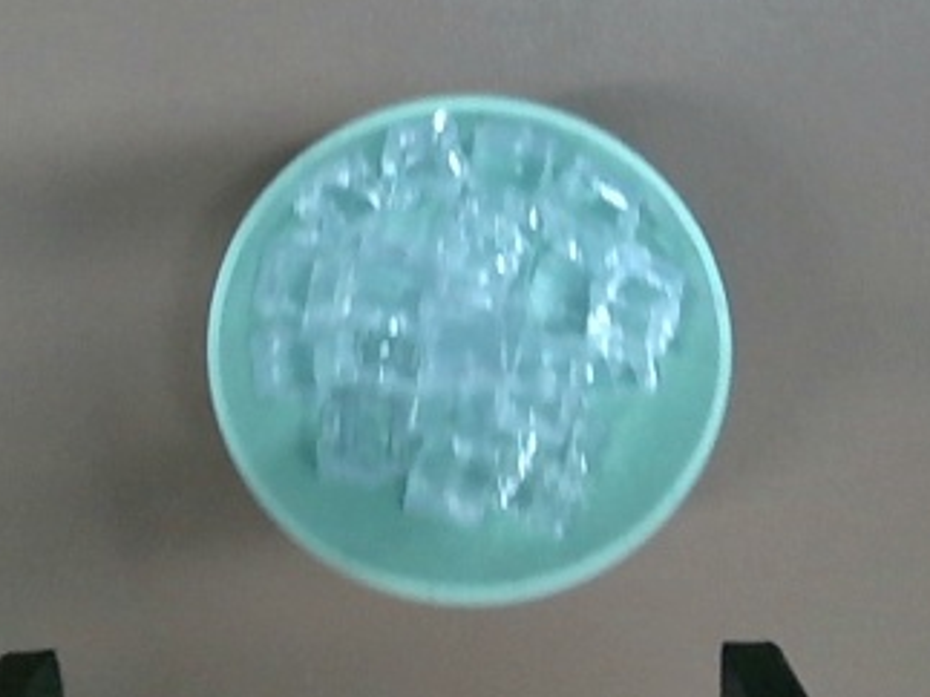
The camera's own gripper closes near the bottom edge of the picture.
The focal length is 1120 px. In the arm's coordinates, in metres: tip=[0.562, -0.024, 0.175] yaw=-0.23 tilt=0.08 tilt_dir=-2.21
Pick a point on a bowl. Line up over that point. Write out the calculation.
Bowl: at (260, 444)
Going straight down, the gripper lands at: (439, 377)
Offset right in the image ≈ -0.048 m
Offset up in the image ≈ -0.015 m
Image right, in the arm's axes = (cos(yaw), sin(yaw)) = (cos(-0.23), sin(-0.23)) = (0.974, -0.228)
Image up, in the arm's axes = (-sin(yaw), cos(yaw)) = (0.228, 0.974)
Move = offset right × image right + offset up × image up = -0.048 × (0.974, -0.228) + (-0.015) × (0.228, 0.974) = (-0.050, -0.004) m
New position = tip + move = (0.562, -0.024) + (-0.050, -0.004) = (0.512, -0.028) m
Distance to move = √((-0.050)² + (-0.004)²) = 0.050 m
Already lined up (within 0.02 m)? 0.050 ≥ 0.02, so no
